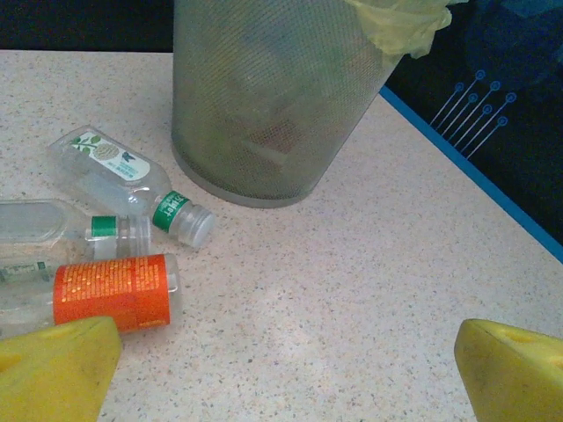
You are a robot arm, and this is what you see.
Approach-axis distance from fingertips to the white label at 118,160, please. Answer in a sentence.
The approach depth from the fingertips to the white label at 118,160 is about 0.24 m.
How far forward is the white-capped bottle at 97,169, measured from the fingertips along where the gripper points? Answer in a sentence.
Along where the gripper points, the separation between its tips and the white-capped bottle at 97,169 is 0.23 m.
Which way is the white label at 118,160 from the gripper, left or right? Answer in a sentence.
The white label at 118,160 is positioned to the gripper's left.
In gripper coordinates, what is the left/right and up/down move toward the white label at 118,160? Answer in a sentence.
To line the gripper up with the white label at 118,160 in its own frame, it should move 0.16 m left and 0.03 m down.
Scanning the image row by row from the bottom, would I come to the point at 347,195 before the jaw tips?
No.
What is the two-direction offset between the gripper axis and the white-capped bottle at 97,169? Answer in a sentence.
The alignment correction needed for the white-capped bottle at 97,169 in gripper coordinates is 0.18 m left and 0.04 m down.
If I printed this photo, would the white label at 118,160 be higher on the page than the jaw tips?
Yes.
